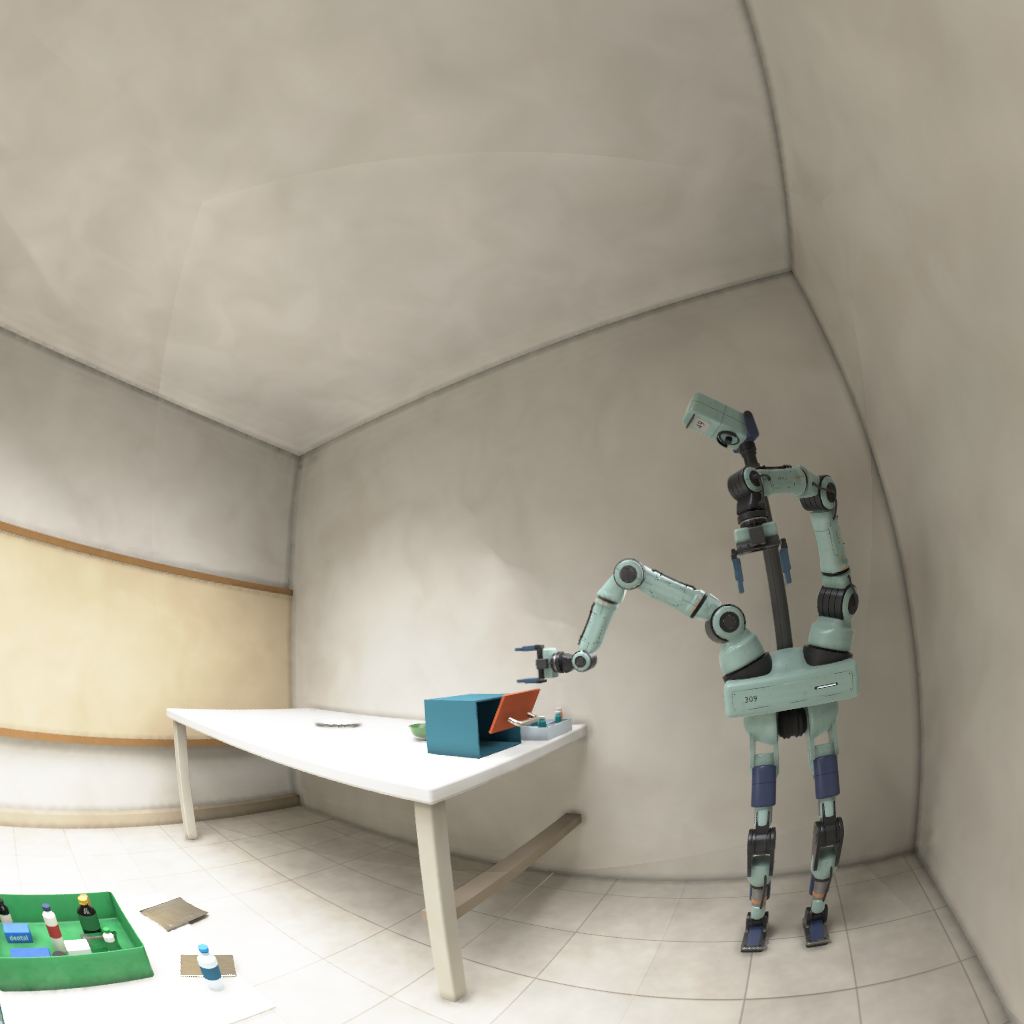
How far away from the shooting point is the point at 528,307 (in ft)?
6.725

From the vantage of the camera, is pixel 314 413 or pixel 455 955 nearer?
pixel 455 955

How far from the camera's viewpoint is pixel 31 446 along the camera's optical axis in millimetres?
1484

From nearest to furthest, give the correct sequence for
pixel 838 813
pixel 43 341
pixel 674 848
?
pixel 838 813 → pixel 674 848 → pixel 43 341

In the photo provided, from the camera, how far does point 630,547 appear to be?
1.853m

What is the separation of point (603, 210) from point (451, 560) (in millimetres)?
1764

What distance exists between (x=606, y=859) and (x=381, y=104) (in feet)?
9.590

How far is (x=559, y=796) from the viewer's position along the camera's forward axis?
1704 mm

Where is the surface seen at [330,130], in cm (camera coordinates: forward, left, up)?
(106.6, 60.3, 126.7)

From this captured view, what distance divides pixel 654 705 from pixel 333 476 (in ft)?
8.097

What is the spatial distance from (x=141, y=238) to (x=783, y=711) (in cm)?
290.0

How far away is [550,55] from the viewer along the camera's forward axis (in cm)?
88.8

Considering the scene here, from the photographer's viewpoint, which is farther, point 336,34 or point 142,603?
point 142,603

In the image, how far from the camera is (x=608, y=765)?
5.404 feet

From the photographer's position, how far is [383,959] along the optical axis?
0.916 meters

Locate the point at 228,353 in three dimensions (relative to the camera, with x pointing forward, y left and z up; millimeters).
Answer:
(2071, 1548, 866)

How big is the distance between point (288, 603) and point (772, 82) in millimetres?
3759

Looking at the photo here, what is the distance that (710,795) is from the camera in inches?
55.58

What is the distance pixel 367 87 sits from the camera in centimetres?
93.9

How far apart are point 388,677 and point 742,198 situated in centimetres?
285.0

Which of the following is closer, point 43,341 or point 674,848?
point 674,848

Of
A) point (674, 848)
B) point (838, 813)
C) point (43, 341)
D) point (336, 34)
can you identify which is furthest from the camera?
point (43, 341)

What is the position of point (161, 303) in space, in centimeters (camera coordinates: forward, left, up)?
(160.6, 170.2, 101.2)
